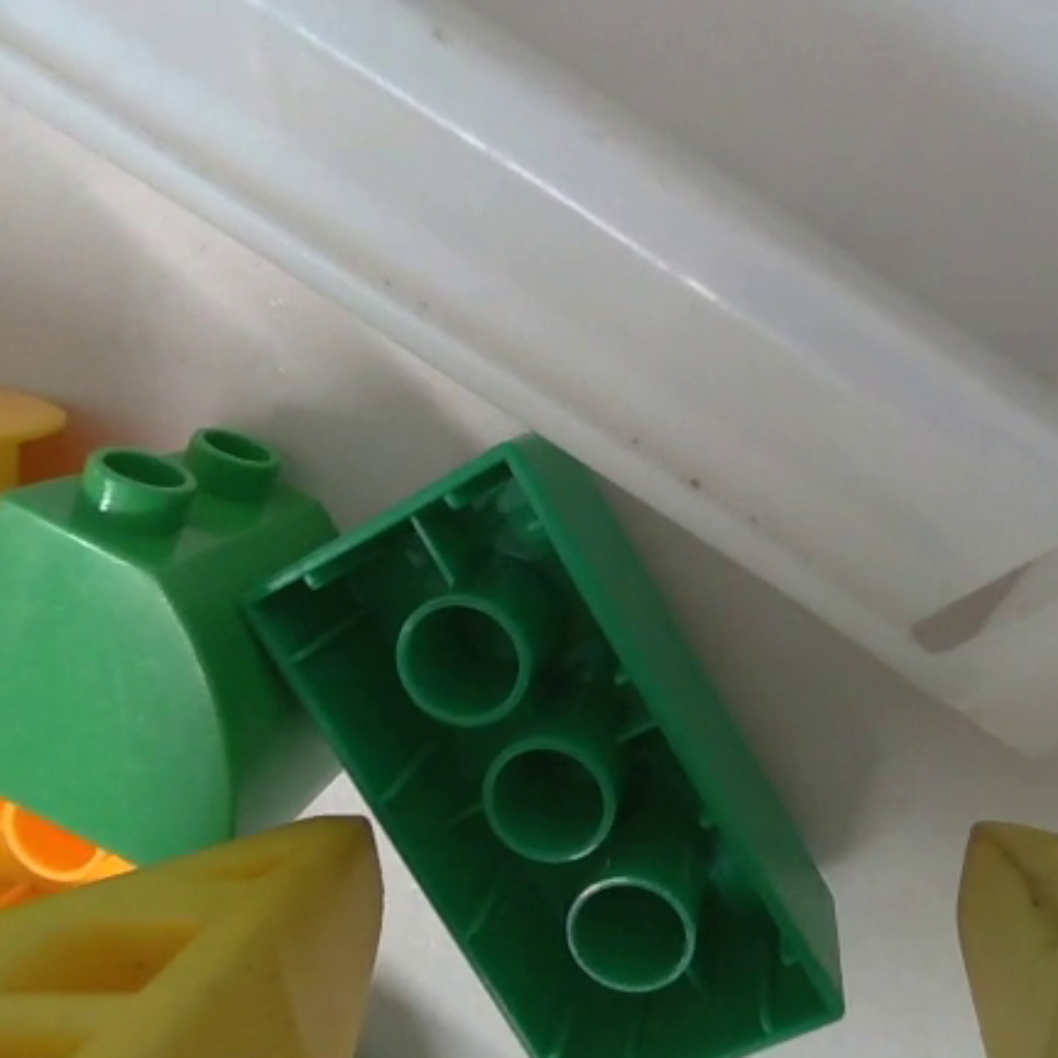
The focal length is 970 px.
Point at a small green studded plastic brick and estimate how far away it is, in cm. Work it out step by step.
Location: (495, 669)
Opposite edges: (416, 877), (717, 703)
Apparent size = √((717 - 416)² + (877 - 703)²) = 348 px
Real size ≈ 3.6 cm
Depth = focal length × real size / apparent size = 970 × 3.6 / 348 = 10.0 cm
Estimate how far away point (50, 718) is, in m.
0.088
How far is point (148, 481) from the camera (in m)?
0.094
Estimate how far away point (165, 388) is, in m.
0.113
